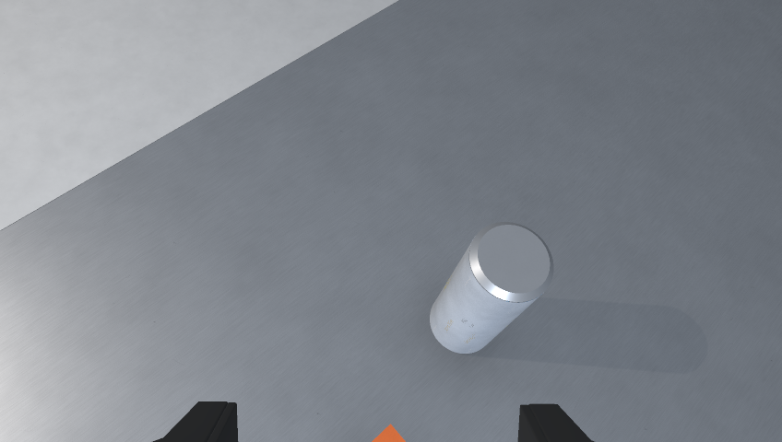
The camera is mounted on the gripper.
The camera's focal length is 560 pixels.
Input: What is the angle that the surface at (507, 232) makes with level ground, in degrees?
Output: roughly 0 degrees
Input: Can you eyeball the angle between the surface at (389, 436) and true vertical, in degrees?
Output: roughly 90 degrees
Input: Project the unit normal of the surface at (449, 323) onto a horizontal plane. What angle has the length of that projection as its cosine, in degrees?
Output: roughly 0 degrees
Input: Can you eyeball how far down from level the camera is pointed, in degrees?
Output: roughly 62 degrees
